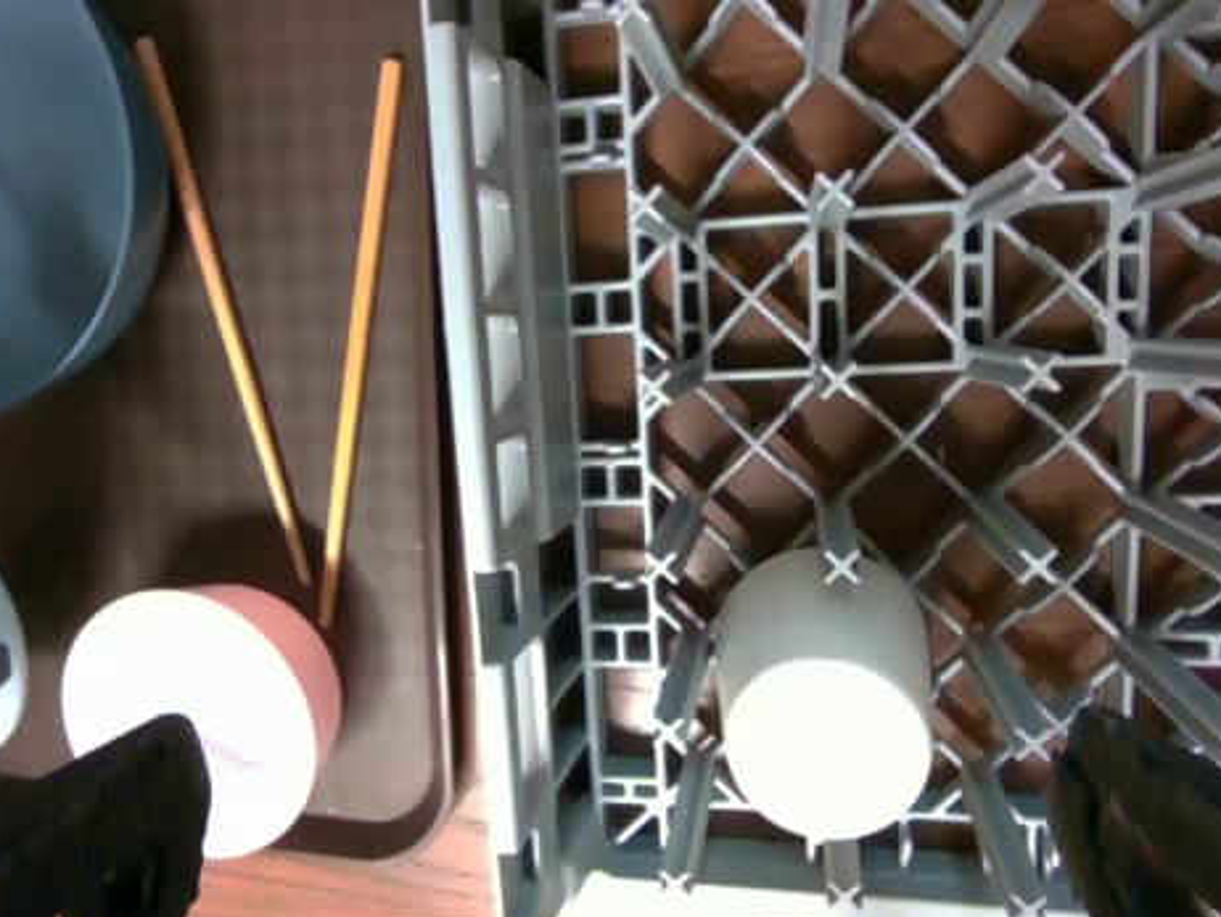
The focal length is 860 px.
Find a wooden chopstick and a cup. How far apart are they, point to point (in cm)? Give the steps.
Wooden chopstick: at (249, 395), depth ≈ 37.4 cm
Cup: at (820, 643), depth ≈ 24.8 cm
Difference across the image ≈ 23.5 cm
Depth difference = 37.4 - 24.8 = 12.6 cm
Straight-line distance = √(difference across the image² + depth difference²) = √(23.5² + 12.6²) = 26.7 cm
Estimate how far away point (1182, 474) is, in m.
0.299
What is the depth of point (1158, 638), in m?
0.308
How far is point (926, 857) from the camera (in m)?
0.344
